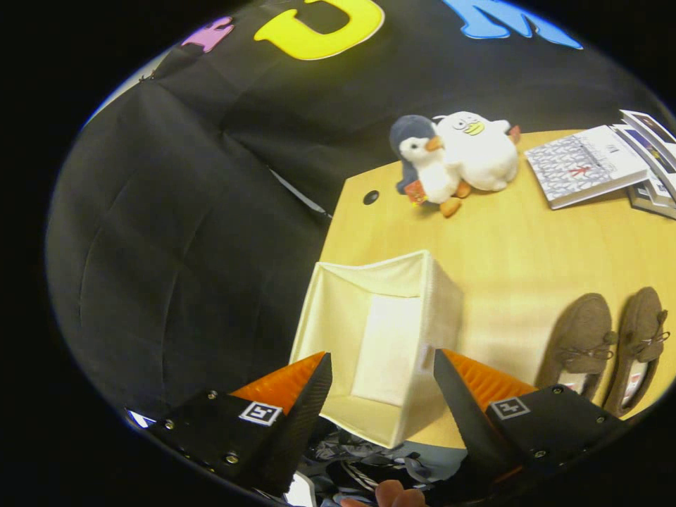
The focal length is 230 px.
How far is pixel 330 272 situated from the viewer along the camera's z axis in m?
0.411

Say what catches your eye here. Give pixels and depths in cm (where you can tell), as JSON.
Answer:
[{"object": "table", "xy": [523, 253], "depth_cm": 31.3}, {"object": "shoes", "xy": [604, 348]}, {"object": "books", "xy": [601, 166]}, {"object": "box", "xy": [375, 330], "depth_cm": 43.9}]

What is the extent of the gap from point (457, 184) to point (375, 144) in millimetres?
360

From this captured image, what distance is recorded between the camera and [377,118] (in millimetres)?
560

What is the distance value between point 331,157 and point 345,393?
826mm

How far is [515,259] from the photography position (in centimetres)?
32.0

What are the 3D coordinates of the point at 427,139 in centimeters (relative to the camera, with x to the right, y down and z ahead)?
(15.0, -24.1, 35.1)

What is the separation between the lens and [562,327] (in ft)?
0.671

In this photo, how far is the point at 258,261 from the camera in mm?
901

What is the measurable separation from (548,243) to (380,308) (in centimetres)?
36.7

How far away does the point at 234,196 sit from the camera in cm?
84.0

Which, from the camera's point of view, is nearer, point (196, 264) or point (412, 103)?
point (412, 103)

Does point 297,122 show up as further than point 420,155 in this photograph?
Yes

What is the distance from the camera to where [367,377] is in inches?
15.31

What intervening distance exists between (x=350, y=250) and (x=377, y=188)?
0.262m

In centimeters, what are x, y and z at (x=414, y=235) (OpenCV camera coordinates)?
(17.6, -4.9, 51.5)

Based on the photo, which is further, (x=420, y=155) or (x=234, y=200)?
(x=234, y=200)

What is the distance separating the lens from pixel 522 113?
1.078 ft
